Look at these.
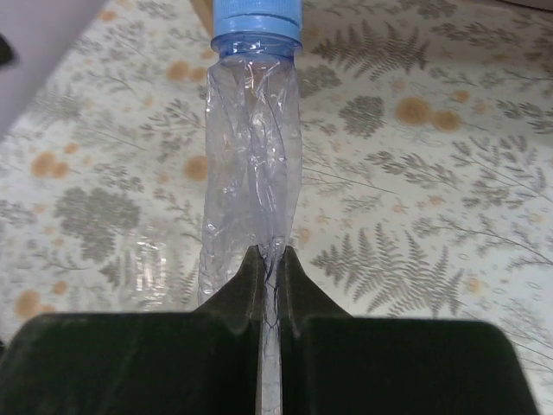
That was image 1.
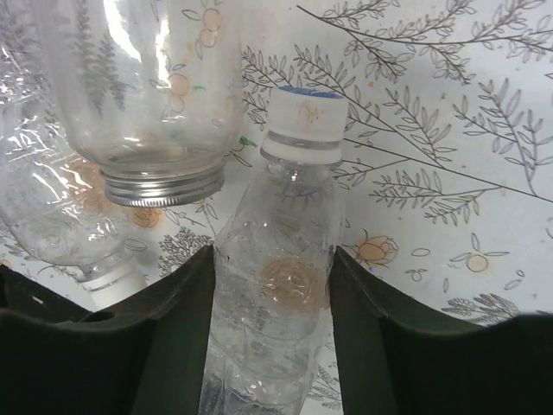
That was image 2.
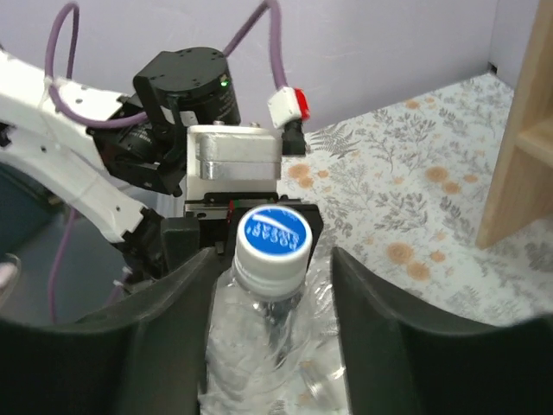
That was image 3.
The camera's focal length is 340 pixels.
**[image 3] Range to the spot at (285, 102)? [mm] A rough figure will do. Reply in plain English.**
Approximately 187mm.

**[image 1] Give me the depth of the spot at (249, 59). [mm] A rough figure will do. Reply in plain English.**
It's about 121mm away.

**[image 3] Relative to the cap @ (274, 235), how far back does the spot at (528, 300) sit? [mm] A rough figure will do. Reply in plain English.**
The gap is 302mm.

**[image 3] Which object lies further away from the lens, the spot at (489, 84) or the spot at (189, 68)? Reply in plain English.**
The spot at (489, 84) is further.

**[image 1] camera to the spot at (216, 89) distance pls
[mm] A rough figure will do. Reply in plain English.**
127mm.

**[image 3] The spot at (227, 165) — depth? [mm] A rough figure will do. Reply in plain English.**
About 169mm from the camera.

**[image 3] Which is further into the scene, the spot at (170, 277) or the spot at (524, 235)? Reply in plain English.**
My answer is the spot at (524, 235).

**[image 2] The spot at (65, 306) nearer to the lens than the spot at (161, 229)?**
no

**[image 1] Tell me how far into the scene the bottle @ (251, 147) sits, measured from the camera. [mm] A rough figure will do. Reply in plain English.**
That's 128mm.

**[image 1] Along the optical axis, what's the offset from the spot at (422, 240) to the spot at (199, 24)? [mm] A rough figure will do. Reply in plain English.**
Something like 188mm.

